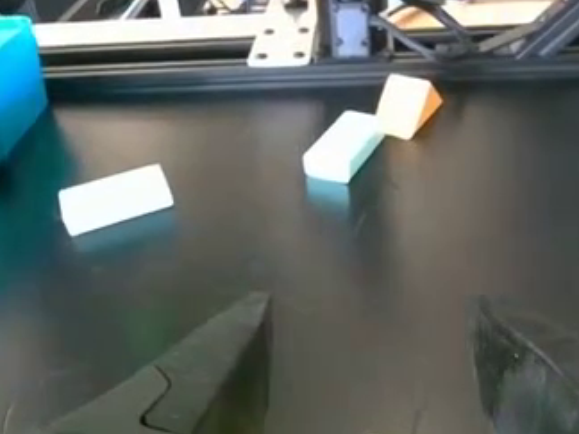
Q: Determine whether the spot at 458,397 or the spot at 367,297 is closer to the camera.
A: the spot at 458,397
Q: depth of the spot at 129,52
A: about 51.6 cm
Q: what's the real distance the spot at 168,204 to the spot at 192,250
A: about 4.6 cm
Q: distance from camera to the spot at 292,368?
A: about 24.7 cm
